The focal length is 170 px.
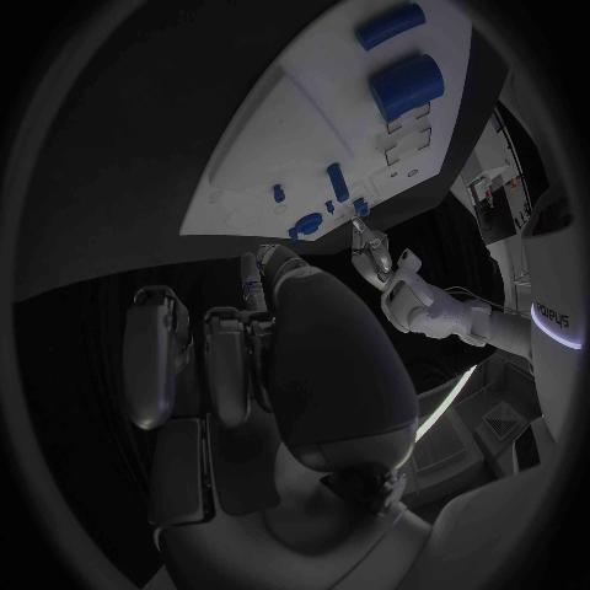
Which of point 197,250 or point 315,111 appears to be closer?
point 315,111

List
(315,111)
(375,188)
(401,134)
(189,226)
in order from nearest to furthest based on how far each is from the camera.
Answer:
(315,111) < (401,134) < (189,226) < (375,188)

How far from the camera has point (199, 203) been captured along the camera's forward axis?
16.9cm

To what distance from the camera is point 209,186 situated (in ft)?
0.499

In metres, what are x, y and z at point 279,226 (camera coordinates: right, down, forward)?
(-0.023, -0.110, 0.325)

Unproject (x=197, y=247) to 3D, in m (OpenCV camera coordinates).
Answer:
(-0.174, -0.070, 0.274)

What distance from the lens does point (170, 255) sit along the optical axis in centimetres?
24.9

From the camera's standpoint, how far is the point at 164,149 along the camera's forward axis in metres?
0.096

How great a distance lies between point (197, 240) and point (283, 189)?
0.166 meters

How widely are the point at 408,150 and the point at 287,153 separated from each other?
0.167 m

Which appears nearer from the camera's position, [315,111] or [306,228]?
[315,111]

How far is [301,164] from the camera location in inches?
6.19

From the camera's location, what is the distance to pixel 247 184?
15.8 cm

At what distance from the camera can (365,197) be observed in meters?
0.298

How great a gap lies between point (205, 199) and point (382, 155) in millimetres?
247

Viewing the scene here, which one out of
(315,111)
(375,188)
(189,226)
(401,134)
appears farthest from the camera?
(375,188)

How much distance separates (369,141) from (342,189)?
6.9 cm

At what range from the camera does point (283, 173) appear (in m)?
0.162

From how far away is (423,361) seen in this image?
1.013 m

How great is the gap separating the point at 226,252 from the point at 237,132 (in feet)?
0.890

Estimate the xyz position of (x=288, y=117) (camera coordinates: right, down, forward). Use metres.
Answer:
(-0.002, -0.110, 0.100)

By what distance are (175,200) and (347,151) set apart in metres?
0.206

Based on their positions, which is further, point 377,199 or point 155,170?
point 377,199
